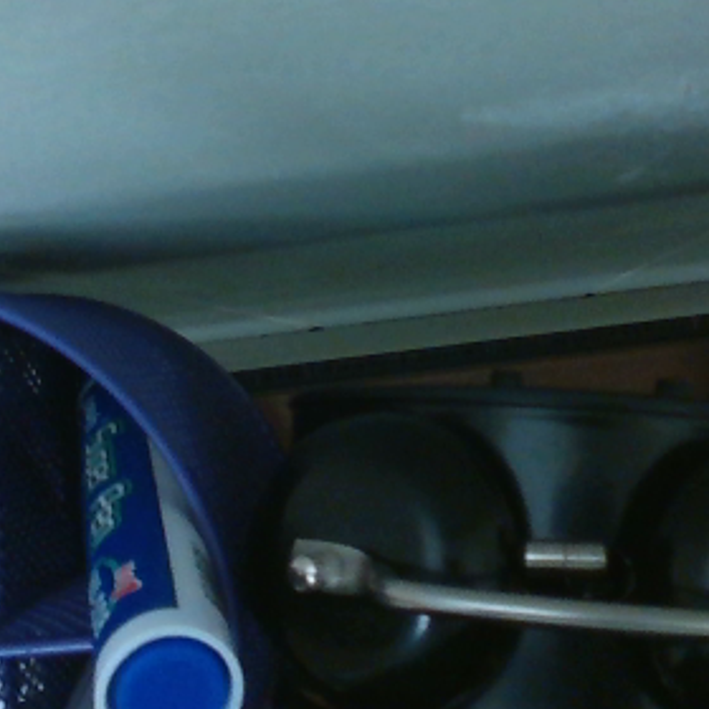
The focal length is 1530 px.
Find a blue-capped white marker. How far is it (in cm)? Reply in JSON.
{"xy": [165, 659], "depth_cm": 17.7}
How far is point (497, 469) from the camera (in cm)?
21.4
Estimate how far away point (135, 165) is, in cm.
19.5
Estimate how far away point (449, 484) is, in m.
0.204
